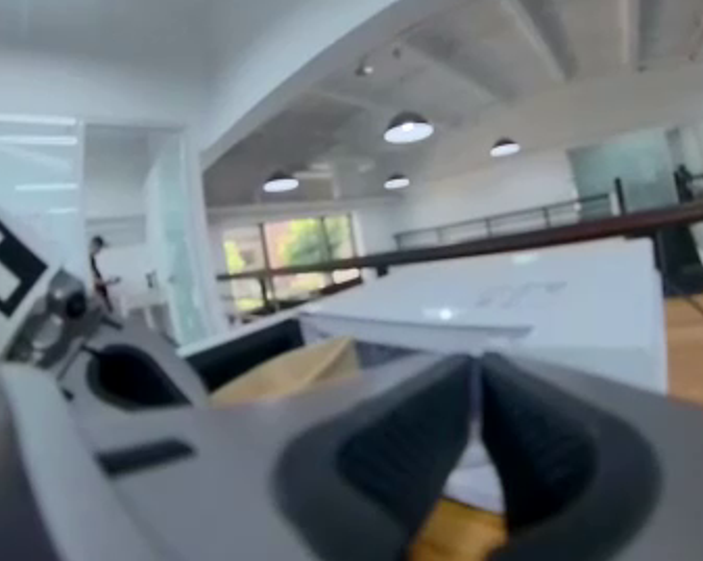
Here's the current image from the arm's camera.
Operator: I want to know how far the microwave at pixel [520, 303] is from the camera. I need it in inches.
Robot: 9.6
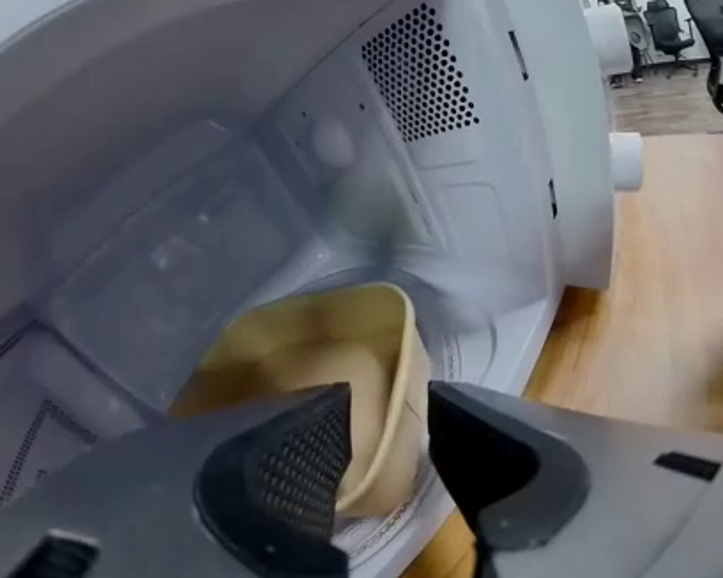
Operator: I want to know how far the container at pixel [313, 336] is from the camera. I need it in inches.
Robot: 6.3
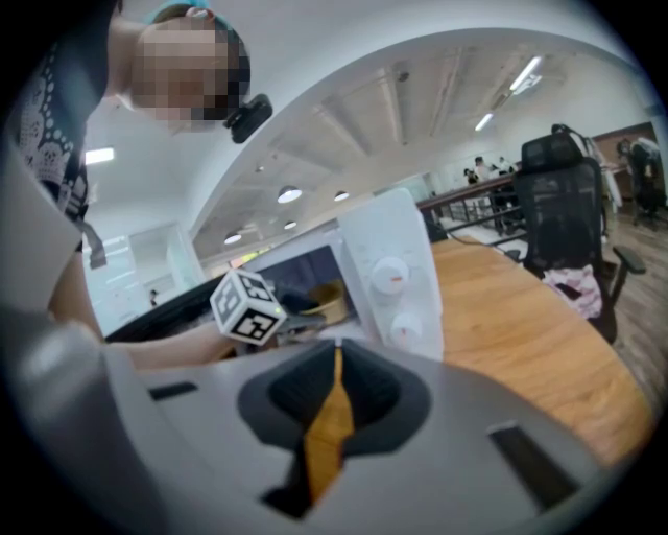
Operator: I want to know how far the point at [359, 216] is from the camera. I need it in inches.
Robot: 6.3
